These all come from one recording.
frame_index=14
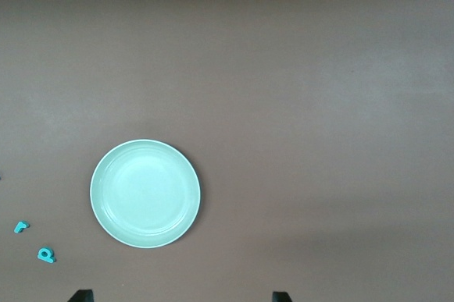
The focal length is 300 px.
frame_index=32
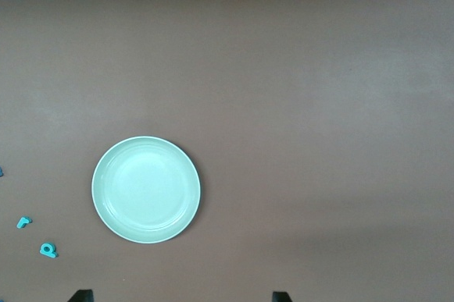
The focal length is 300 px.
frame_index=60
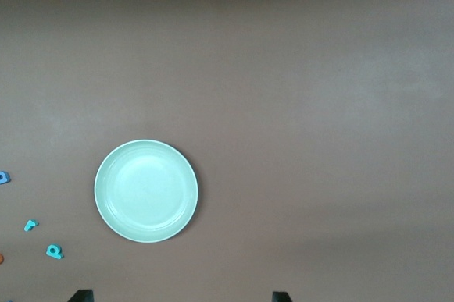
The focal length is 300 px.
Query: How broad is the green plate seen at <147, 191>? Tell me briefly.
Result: In reality, the green plate seen at <147, 191> is 20 centimeters wide.
